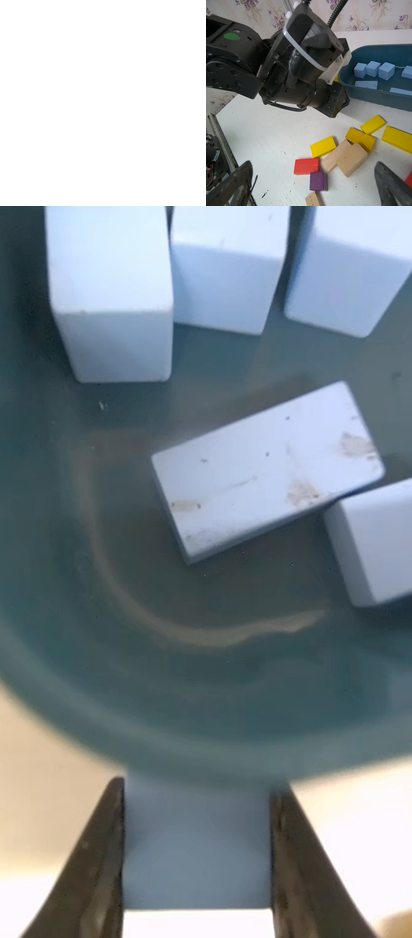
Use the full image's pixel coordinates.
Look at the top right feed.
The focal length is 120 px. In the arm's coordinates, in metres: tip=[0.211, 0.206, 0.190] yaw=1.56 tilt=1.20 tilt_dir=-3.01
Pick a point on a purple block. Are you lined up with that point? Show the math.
Purple block: at (317, 180)
Going straight down, the gripper lands at: (348, 192)
Gap right in the picture ≈ -0.053 m
Gap up in the picture ≈ 0.016 m
Picture right, in the arm's axes = (cos(yaw), sin(yaw)) = (cos(1.56), sin(1.56)) = (0.011, 1.000)
Picture up, in the arm's axes = (-sin(yaw), cos(yaw)) = (-1.000, 0.011)
Move = gap right × picture right + gap up × picture up = -0.053 × (0.011, 1.000) + 0.016 × (-1.000, 0.011) = (-0.017, -0.053) m
Target = tip + move = (0.211, 0.206) + (-0.017, -0.053) = (0.194, 0.153) m
Distance to move = √((-0.017)² + (-0.053)²) = 0.056 m
Lined up (within 0.02 m)? 0.056 ≥ 0.02, so no
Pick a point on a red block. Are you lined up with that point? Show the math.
Red block: at (306, 166)
Going straight down, the gripper lands at: (348, 192)
Gap right in the picture ≈ -0.085 m
Gap up in the picture ≈ 0.047 m
Picture right, in the arm's axes = (cos(yaw), sin(yaw)) = (cos(1.56), sin(1.56)) = (0.011, 1.000)
Picture up, in the arm's axes = (-sin(yaw), cos(yaw)) = (-1.000, 0.011)
Move = gap right × picture right + gap up × picture up = -0.085 × (0.011, 1.000) + 0.047 × (-1.000, 0.011) = (-0.048, -0.084) m
Target = tip + move = (0.211, 0.206) + (-0.048, -0.084) = (0.163, 0.122) m
Distance to move = √((-0.048)² + (-0.084)²) = 0.097 m
Lined up (within 0.02 m)? 0.097 ≥ 0.02, so no
